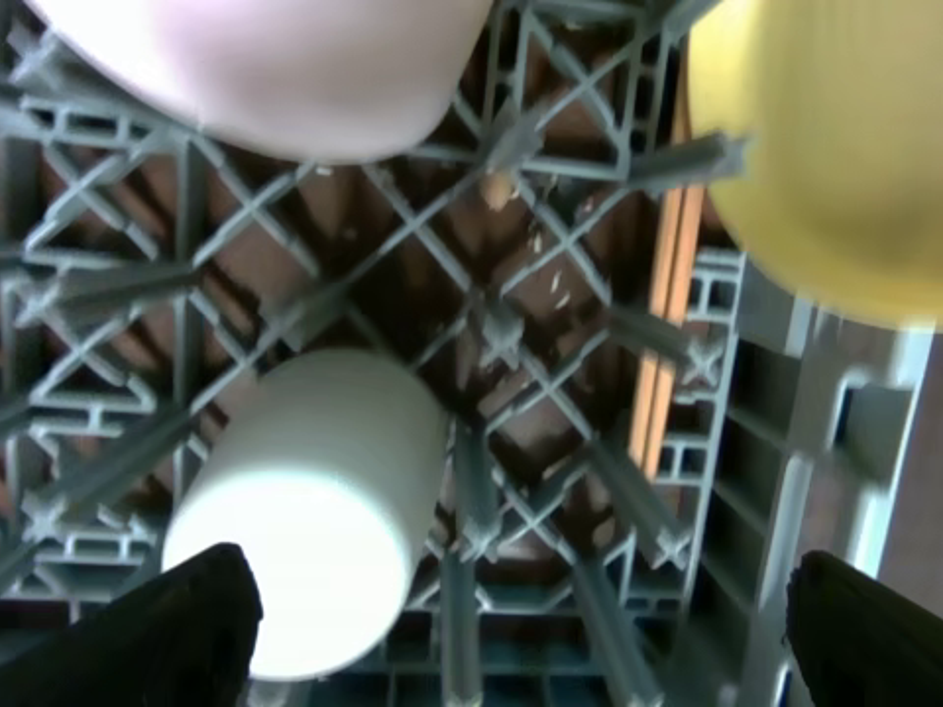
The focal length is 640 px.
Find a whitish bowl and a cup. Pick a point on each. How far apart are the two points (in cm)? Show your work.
Whitish bowl: pixel (266, 69), depth ≈ 13.2 cm
Cup: pixel (305, 531), depth ≈ 14.4 cm
Gap in the image plane ≈ 10.0 cm
Depth gap = 14.4 − 13.2 = 1.2 cm
Distance = √(gap in the image plane² + depth gap²) = √(10.0² + 1.2²) = 10.1 cm
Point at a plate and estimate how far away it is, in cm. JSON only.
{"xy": [932, 158], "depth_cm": 15.5}
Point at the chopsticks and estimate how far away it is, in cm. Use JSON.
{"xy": [682, 264], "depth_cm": 23.2}
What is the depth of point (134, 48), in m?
0.125
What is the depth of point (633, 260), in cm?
24.8
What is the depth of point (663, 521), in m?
0.182
